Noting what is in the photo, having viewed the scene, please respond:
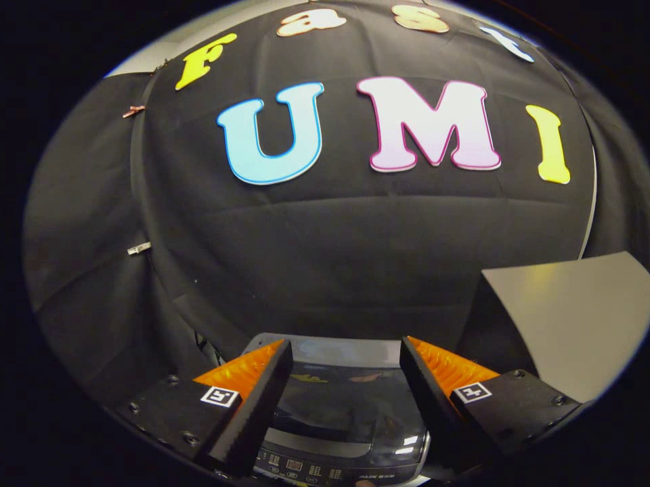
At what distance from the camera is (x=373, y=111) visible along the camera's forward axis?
0.439 metres

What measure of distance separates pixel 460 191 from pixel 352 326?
0.583 m

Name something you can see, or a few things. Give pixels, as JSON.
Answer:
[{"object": "small display", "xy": [294, 465]}, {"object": "grey tabletop", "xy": [575, 318]}, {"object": "top-loading washing machine", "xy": [342, 405]}]

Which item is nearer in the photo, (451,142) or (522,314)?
(522,314)

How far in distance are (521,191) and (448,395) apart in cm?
64.2

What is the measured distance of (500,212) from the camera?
454 millimetres

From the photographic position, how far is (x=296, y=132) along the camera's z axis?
498mm

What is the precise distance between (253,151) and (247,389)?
2.007ft

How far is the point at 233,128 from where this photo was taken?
523mm

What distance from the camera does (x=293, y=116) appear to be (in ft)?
1.581

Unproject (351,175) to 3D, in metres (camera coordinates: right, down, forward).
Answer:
(0.062, -0.191, 0.517)

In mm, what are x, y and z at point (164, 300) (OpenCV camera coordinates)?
(-720, 273, 757)

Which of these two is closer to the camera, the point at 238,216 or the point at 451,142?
the point at 451,142

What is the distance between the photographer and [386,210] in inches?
20.90

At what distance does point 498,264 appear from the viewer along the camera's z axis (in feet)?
1.651

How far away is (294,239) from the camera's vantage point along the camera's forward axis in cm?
61.6

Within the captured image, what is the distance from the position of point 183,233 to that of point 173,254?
13.1cm

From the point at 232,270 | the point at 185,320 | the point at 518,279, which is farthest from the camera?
the point at 185,320
